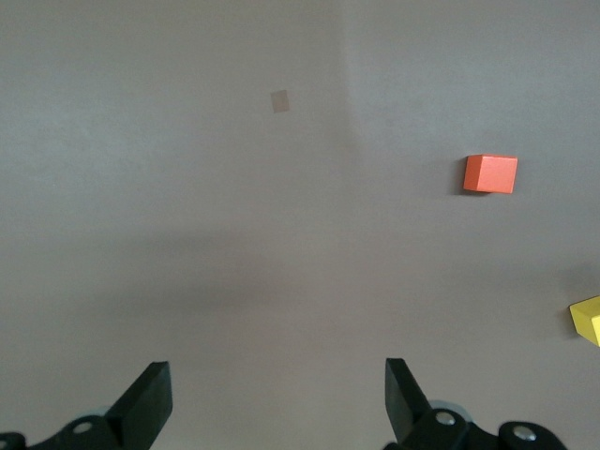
Input: distance from camera to the spot at pixel <525, 324>? Roughly is fine. Say it as you would aloud.
Output: Fifty-seven centimetres
Input: I want to know how far the spot at pixel <275, 348> is from the camera. Roughly is fine. Say it as you would aloud.
Output: Fifty-nine centimetres
Input: Range to the spot at pixel <366, 339>? Roughly is fine. Say it as you would aloud.
Output: Fifty-eight centimetres
Input: From the camera's point of view, is the spot at pixel <112, 388> or the spot at pixel <128, 53> farther away?
Output: The spot at pixel <112, 388>
Input: Find the distance between the spot at pixel <149, 254> and the camera. Roughly is fine. Say it as you would aloud.
Output: Fifty-seven centimetres
Input: Work out how far the spot at pixel <2, 194> is from the camera's viewpoint. Roughly is fine. Say it as you would aloud.
Output: Fifty-six centimetres
